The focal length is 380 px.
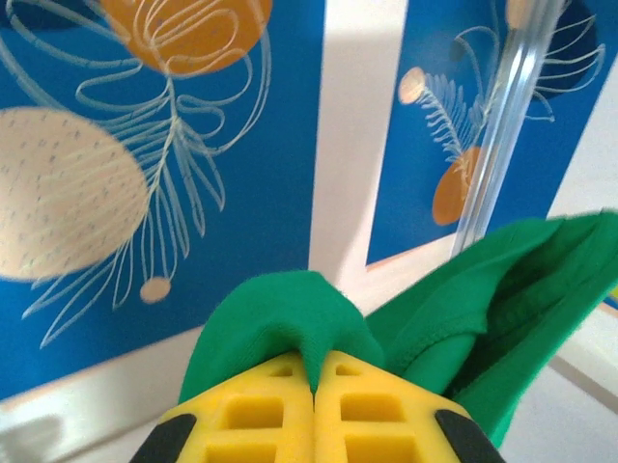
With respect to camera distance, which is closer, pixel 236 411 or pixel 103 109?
pixel 236 411

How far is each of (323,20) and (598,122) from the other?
461mm

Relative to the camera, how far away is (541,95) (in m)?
0.632

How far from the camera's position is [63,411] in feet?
1.528

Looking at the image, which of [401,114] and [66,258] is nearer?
[66,258]

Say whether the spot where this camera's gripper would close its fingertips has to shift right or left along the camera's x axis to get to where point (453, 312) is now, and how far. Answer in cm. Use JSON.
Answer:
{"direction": "right", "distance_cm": 5.7}

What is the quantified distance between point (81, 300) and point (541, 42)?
29.64 inches

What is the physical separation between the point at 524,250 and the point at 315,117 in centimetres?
33.7

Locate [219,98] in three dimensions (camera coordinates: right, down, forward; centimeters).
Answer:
(-9.4, -13.9, 39.8)

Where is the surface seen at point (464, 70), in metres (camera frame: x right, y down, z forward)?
(0.241, -0.249, 0.585)

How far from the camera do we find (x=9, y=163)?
32.2 cm

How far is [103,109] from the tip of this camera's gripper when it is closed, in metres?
0.345

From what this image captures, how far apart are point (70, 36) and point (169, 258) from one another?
24.4cm

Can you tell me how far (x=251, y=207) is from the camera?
48.4 cm

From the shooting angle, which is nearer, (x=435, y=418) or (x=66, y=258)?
(x=435, y=418)

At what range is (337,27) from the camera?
1.424ft

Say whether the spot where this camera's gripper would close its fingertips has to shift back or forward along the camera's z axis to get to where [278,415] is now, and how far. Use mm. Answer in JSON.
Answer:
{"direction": "back", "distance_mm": 22}

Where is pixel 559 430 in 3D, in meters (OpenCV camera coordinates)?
(0.376, 0.301, 0.565)

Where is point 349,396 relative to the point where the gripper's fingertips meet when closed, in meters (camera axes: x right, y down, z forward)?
(0.006, -0.004, -0.023)

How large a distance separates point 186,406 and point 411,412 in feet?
0.128

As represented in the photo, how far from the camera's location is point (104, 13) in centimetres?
31.2

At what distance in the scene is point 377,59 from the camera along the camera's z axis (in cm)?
48.4

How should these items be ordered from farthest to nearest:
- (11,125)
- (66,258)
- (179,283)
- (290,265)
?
(290,265) → (179,283) → (66,258) → (11,125)

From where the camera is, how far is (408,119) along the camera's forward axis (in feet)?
1.858

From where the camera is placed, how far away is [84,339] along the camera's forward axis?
43.8cm

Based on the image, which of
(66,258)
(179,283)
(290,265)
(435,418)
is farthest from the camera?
(290,265)

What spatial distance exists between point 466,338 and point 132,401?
1.703 feet
